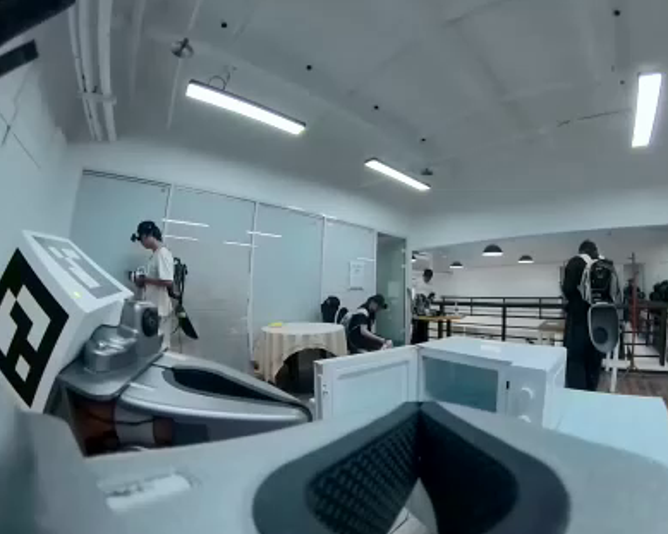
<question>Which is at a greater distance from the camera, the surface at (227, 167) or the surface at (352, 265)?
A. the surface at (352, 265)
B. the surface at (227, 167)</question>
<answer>A</answer>
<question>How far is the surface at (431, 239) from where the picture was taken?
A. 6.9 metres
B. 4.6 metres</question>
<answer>B</answer>
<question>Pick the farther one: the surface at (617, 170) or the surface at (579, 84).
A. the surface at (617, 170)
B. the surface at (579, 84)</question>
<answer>A</answer>
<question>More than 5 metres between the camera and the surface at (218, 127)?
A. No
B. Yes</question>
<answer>A</answer>
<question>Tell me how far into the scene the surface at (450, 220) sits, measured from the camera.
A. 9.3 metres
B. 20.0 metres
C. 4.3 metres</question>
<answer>C</answer>
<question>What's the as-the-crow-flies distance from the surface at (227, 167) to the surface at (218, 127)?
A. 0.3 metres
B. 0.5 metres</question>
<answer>B</answer>
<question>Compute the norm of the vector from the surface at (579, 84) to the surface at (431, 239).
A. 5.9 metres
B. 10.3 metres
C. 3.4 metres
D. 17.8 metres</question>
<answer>C</answer>
